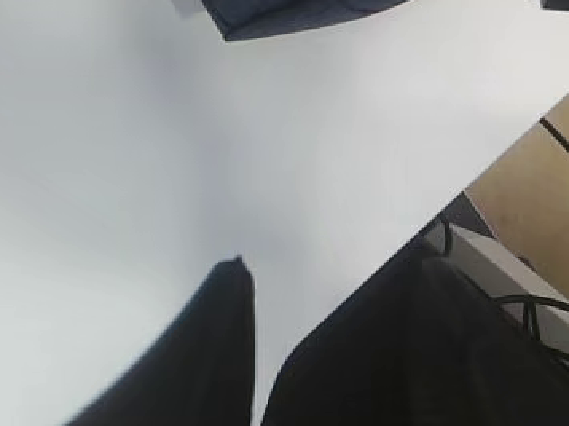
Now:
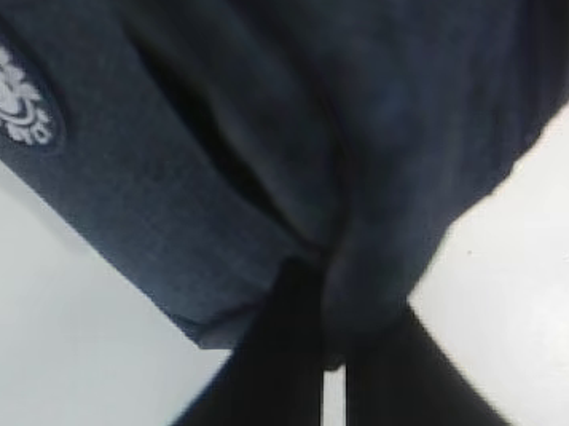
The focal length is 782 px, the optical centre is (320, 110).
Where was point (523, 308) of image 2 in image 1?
[403, 124]
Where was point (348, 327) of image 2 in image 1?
on the gripper
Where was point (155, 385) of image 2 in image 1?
[172, 97]
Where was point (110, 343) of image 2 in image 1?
[152, 63]
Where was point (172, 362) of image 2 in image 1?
[186, 87]
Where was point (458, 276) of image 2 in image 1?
[368, 92]
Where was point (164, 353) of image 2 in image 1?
[183, 80]
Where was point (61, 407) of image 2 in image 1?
[113, 92]
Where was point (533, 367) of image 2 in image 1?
[400, 163]
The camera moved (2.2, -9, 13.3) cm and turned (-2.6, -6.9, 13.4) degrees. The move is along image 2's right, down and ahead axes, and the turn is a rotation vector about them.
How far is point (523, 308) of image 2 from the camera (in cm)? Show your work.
Match in image 1: (403, 124)
Lens distortion: small
With the camera's turn undone = (403, 124) rotated by (2.6, 6.9, -13.4) degrees = (496, 58)
Shift in y = 58 - 308 = -250 px
Pixels from centre = 58 - 110 = -52 px
Depth = (focal length · move down - pixels from centre · move ahead) / shift = (782 · (-9) - (-52) · 13.3) / (-250) = (-7038 - (-691.6)) / (-250) = -6346.4 / (-250) = 25.4 cm
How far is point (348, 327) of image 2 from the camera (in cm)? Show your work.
Match in image 1: it moves with the camera, so can't triangulate
Depth ≈ 9.8 cm
